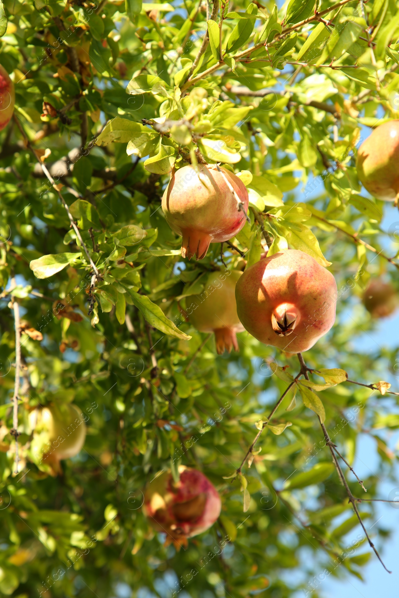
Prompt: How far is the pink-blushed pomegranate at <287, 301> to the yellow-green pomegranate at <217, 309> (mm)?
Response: It comes to 134 mm.

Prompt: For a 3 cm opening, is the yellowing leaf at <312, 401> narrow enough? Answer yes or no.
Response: Yes

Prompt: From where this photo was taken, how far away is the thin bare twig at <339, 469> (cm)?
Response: Roughly 58.5 cm.

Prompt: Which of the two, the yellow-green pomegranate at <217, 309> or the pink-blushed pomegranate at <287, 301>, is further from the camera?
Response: The more distant is the yellow-green pomegranate.

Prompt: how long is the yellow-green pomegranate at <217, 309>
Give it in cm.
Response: It's about 7.7 cm long.

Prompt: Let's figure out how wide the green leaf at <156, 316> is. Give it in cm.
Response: Close to 1.5 cm.

